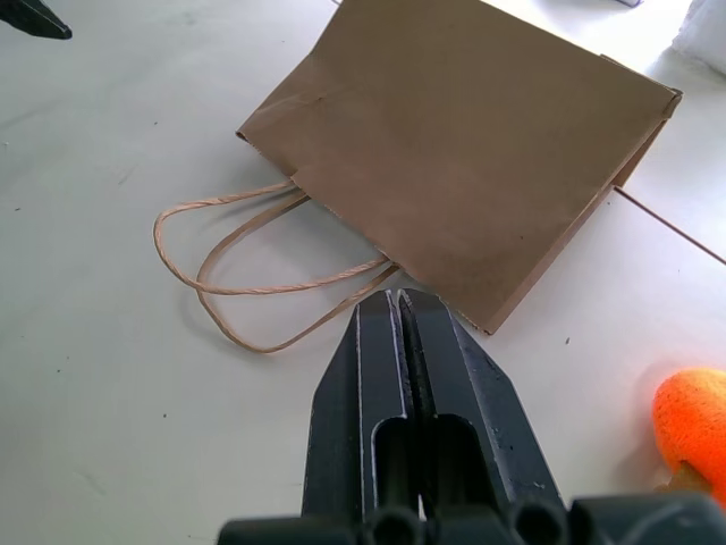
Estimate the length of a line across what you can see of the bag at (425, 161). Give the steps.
Real size ≈ 14.5 cm
Edge pixels: (367, 237), (532, 25)
Apparent size = √((532 − 367)² + (237 − 25)²) = 269 px
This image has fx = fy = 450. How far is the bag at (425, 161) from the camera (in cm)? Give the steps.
Distance = focal length × real size / apparent size = 450 × 14.5 / 269 = 24.3 cm
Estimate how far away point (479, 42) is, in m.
0.25
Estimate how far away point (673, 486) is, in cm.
18.7
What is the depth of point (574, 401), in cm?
21.6
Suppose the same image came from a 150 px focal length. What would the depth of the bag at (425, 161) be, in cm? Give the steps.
Distance = focal length × real size / apparent size = 150 × 14.5 / 269 = 8.1 cm
